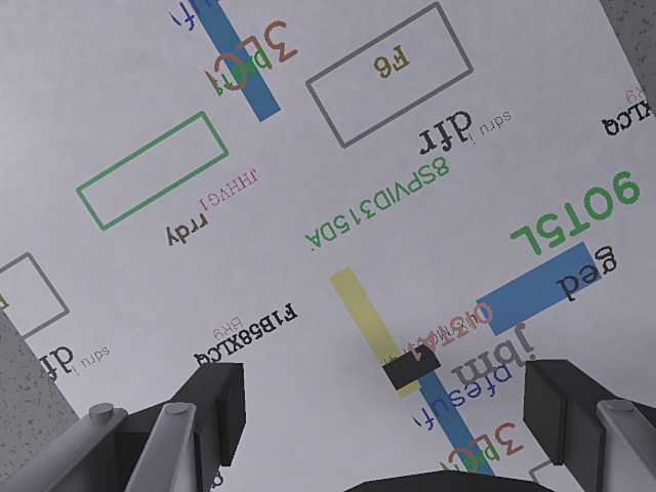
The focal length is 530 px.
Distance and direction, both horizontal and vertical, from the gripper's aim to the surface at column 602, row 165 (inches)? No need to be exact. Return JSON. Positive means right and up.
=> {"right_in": 3, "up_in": 2}
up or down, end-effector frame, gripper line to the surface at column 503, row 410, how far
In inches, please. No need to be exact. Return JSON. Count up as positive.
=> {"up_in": -1}
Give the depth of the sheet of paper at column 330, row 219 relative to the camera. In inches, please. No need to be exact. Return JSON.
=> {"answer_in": 7}
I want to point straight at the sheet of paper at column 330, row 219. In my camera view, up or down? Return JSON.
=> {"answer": "up"}
